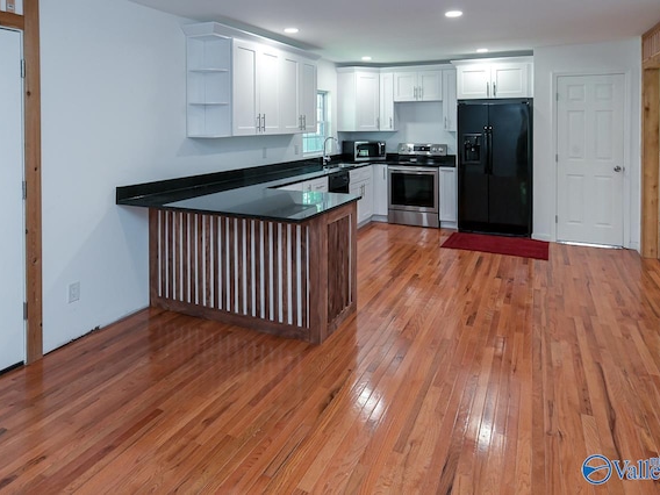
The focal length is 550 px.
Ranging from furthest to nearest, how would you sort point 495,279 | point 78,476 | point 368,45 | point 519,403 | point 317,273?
point 368,45
point 495,279
point 317,273
point 519,403
point 78,476

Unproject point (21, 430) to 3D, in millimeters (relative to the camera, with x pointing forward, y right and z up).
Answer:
(2585, -1454, -863)

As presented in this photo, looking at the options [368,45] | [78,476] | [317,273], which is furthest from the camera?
[368,45]

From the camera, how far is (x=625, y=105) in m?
6.36

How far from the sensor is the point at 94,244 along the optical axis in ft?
12.7

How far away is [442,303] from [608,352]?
4.42 feet

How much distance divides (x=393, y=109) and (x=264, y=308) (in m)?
4.92

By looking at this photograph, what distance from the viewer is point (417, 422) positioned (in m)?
2.68

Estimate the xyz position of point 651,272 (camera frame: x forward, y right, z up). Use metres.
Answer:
(5.45, 3.15, -0.24)

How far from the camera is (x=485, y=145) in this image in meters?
7.06

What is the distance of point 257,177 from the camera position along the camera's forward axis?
5.85 meters

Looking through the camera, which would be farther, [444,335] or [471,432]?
[444,335]

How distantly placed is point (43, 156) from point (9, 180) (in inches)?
12.0

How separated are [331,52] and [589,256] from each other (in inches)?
153

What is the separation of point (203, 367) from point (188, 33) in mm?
2881

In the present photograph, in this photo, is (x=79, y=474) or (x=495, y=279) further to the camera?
(x=495, y=279)

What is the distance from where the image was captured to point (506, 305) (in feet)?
14.8

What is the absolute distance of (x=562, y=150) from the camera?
6779mm

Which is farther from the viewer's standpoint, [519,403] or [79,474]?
[519,403]

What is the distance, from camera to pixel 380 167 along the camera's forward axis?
794cm

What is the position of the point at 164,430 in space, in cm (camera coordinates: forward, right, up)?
(260, -78, -86)

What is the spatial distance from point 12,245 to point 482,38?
16.1 ft

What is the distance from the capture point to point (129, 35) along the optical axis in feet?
13.2
